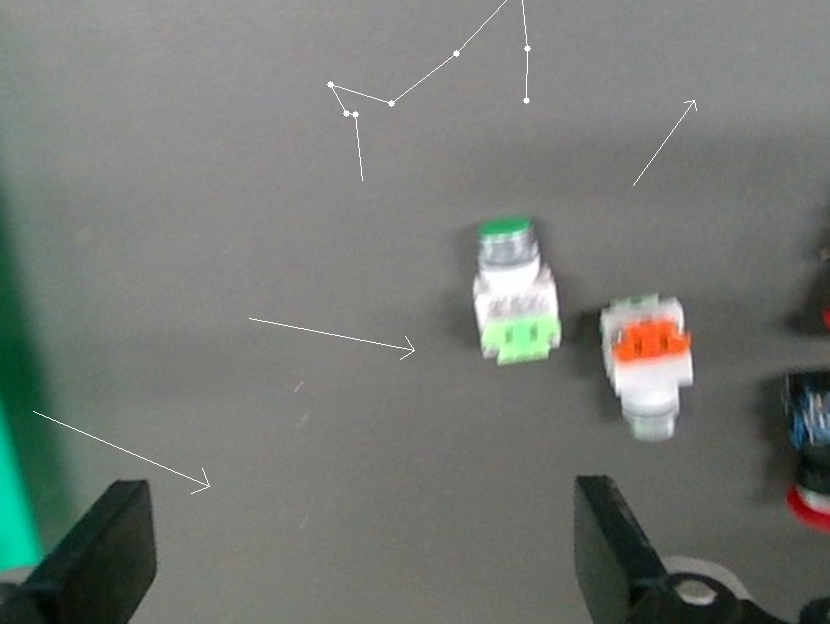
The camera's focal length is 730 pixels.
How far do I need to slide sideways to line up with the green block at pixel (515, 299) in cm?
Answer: 5.7 to the right
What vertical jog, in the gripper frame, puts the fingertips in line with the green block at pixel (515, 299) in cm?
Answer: 2.6 up
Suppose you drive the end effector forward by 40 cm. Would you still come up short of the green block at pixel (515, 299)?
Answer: Nope
